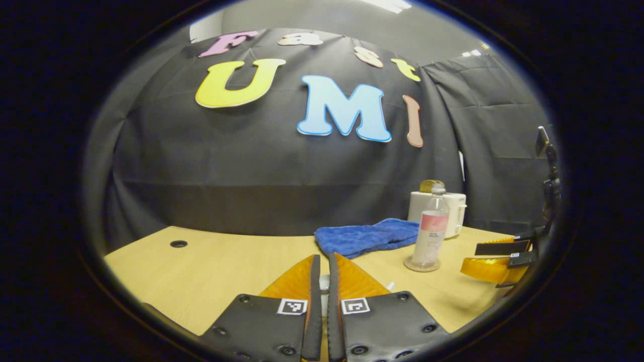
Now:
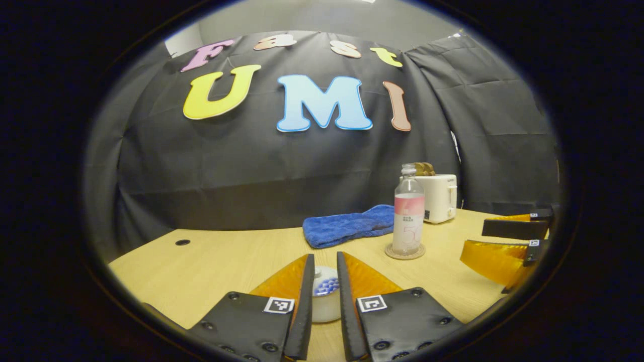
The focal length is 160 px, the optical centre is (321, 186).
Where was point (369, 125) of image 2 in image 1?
[388, 138]
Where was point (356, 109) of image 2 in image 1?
[378, 120]
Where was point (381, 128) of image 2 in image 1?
[397, 142]
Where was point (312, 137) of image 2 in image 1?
[332, 143]
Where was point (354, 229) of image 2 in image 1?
[373, 242]
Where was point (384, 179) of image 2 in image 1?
[395, 193]
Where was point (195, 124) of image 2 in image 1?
[208, 113]
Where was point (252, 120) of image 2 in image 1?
[270, 117]
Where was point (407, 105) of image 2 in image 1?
[422, 121]
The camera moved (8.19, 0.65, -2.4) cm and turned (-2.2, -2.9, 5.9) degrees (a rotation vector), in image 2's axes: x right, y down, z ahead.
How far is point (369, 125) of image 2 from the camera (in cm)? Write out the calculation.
Match in image 1: (388, 138)
Lens distortion: too large to triangulate
Depth by eye ≈ 60.3 cm
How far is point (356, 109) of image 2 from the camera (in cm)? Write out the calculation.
Match in image 1: (378, 120)
Lens distortion: too large to triangulate
Depth by eye ≈ 59.4 cm
